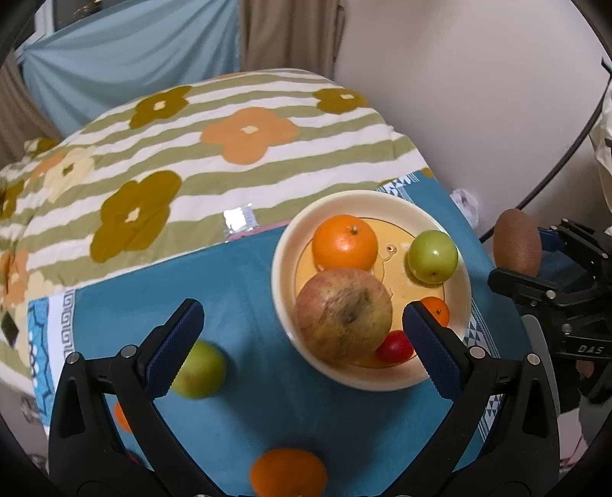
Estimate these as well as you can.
distance the flowered striped blanket near column 214, row 145 and the green apple near column 432, row 256
23.9 in
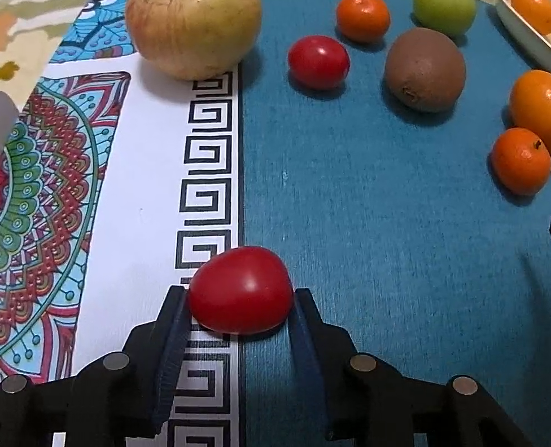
distance the spot at pixel column 392, row 310 and the apple near column 193, row 16
5.9 in
